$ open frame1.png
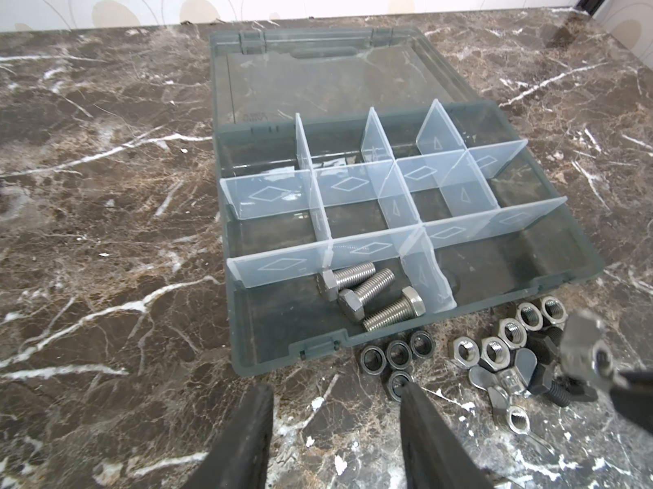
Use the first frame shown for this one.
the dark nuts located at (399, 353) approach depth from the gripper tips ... 0.102 metres
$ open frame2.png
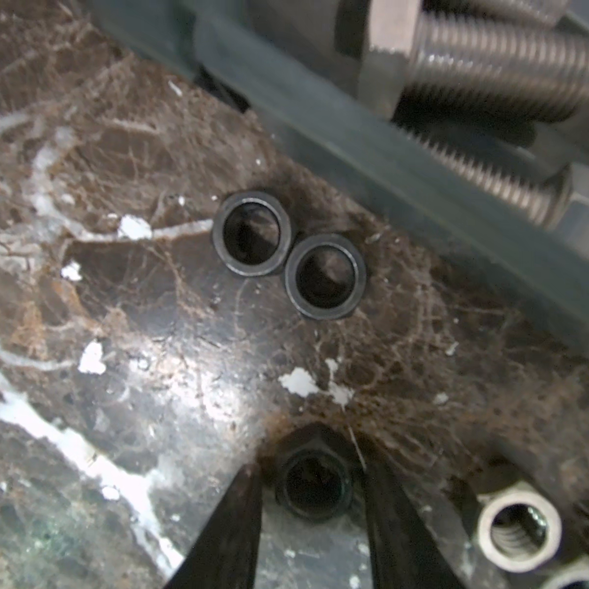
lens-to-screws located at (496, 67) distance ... 0.069 metres
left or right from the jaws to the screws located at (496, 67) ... right
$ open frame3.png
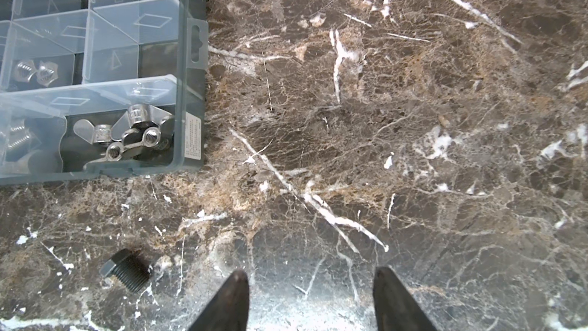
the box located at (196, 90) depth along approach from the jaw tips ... 0.156 metres
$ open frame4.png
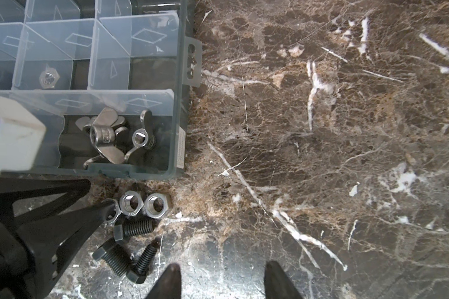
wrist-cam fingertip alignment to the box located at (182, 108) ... left 0.035 metres, up 0.046 metres
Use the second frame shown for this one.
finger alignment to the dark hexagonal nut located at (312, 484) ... right 0.001 metres, down 0.003 metres
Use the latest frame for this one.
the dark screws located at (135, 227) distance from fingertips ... 0.130 metres
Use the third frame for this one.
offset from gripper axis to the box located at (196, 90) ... left 0.099 metres, up 0.022 metres
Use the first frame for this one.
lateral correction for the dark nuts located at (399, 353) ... right
